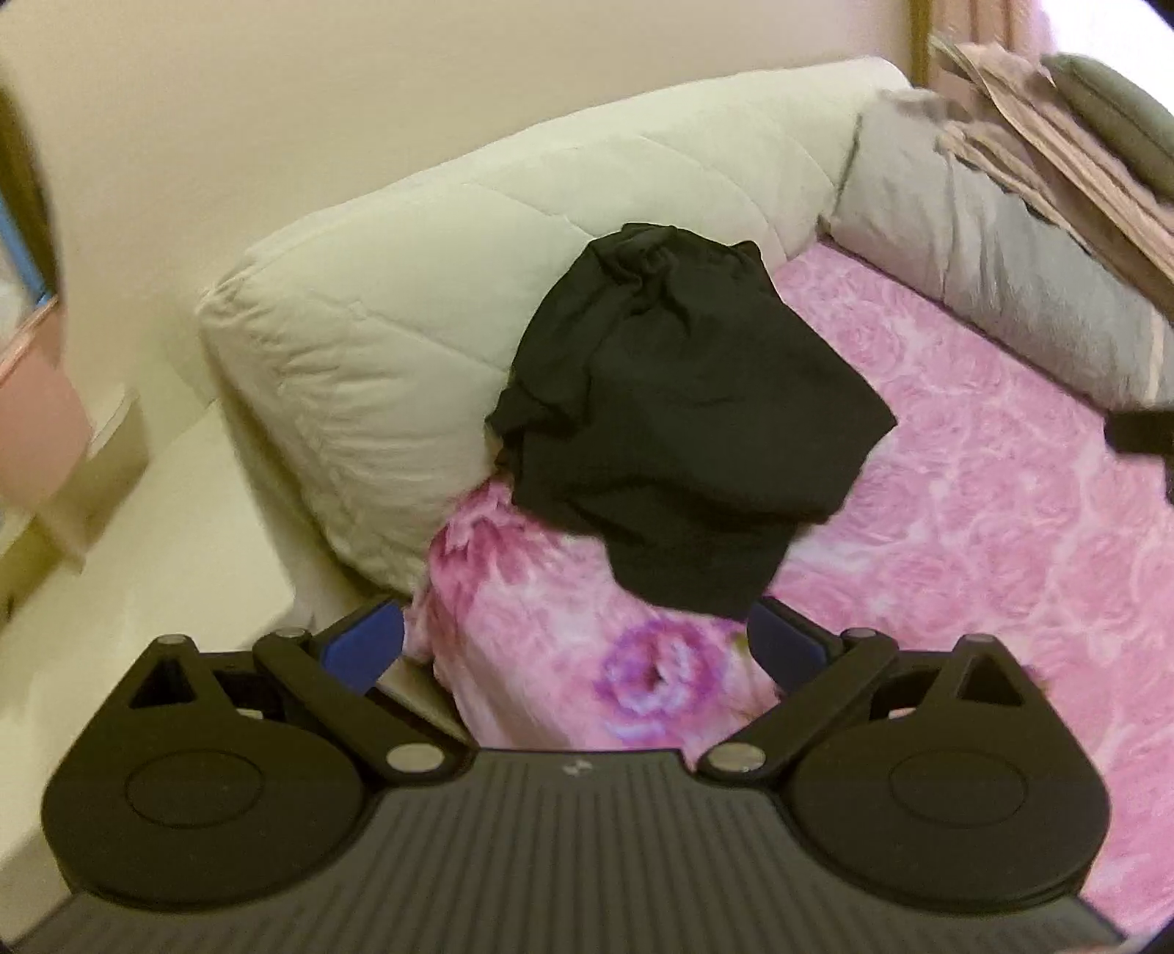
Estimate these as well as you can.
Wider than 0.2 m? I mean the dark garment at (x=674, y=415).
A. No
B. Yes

B

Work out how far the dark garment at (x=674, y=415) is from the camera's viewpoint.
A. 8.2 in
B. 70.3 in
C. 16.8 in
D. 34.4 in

C

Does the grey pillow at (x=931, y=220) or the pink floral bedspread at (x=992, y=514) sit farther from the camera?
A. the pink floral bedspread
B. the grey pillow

B

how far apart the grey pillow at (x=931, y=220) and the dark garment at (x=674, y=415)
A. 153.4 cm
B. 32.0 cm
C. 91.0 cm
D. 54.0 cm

D

